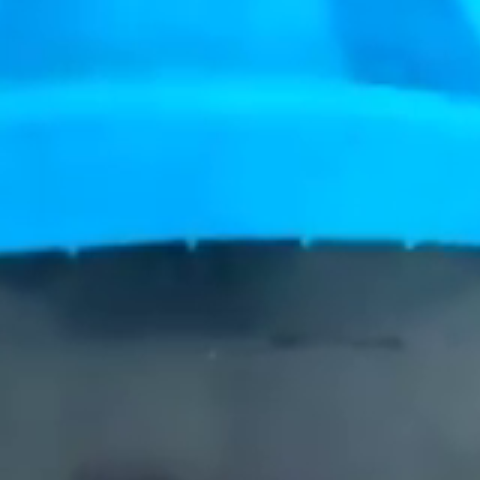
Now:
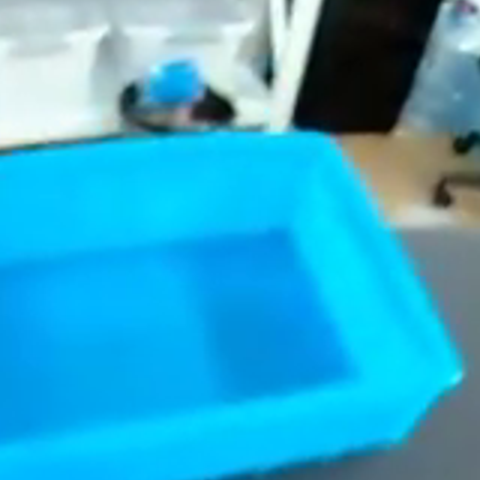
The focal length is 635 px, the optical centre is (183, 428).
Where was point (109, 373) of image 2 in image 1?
[198, 83]
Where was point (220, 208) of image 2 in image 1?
out of view
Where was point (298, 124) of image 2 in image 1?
out of view
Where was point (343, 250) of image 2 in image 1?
out of view
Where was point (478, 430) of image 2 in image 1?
out of view
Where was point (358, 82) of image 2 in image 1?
out of view
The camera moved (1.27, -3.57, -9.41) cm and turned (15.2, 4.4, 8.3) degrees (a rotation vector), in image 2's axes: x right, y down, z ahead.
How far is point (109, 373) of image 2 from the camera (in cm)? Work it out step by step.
Same point in image 1: (198, 83)
Lens distortion: too large to triangulate
Depth by eye ≈ 31.8 cm
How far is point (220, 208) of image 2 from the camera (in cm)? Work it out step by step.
Same point in image 1: out of view, so can't triangulate
Depth by eye ≈ 34.8 cm
